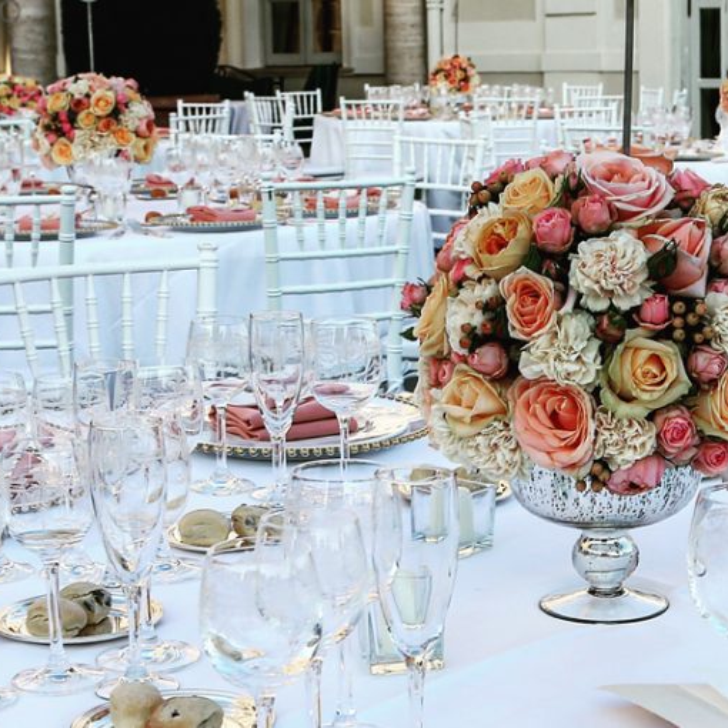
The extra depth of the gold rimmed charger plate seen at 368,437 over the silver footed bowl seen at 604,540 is 58 centimetres.
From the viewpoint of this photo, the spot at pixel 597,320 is 230 centimetres away.
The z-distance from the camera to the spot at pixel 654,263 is 228 centimetres.
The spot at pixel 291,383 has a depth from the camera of 275 centimetres.
